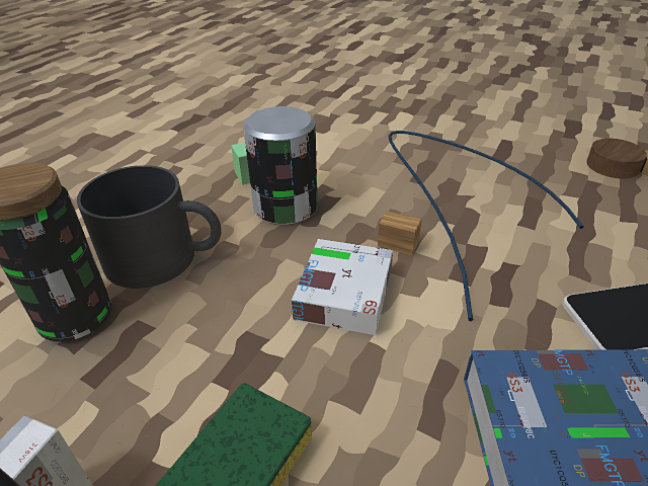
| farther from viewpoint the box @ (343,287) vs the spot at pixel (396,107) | The spot at pixel (396,107) |
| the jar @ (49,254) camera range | 375 millimeters |
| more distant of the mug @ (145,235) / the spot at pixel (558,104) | The spot at pixel (558,104) |
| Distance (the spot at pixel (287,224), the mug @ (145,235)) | 159 millimeters |
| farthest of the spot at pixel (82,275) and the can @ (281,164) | The can @ (281,164) |
